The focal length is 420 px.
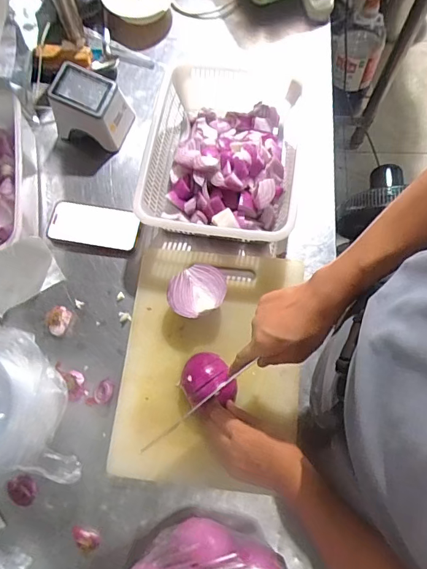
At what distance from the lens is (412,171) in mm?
1597

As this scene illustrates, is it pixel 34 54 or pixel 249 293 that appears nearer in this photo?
pixel 249 293

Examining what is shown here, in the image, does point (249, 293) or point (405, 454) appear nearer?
point (405, 454)

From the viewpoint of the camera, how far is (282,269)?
0.694 meters

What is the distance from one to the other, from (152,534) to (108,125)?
0.663 metres

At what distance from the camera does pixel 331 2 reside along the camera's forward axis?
33.13 inches

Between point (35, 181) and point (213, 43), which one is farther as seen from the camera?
point (213, 43)

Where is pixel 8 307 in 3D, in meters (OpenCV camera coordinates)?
(-0.339, 0.038, 0.689)

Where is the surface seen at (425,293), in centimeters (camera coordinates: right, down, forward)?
(16.6, 0.7, 32.7)

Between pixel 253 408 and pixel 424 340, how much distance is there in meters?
0.367

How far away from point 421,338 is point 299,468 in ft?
0.917

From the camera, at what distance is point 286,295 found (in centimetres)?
50.9

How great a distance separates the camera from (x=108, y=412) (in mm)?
645

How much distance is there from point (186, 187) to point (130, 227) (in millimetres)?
120

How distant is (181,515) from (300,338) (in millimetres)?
338

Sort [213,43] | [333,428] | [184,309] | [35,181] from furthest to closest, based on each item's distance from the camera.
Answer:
[213,43], [35,181], [184,309], [333,428]

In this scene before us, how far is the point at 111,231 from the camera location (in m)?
0.724

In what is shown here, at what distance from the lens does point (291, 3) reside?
2.748 feet

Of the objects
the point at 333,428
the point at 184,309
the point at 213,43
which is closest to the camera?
the point at 333,428

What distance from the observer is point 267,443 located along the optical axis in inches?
20.66

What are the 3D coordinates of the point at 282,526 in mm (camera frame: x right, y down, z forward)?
(98, 346, 594)

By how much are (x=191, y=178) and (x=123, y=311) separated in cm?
25.9

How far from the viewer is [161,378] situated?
2.146ft
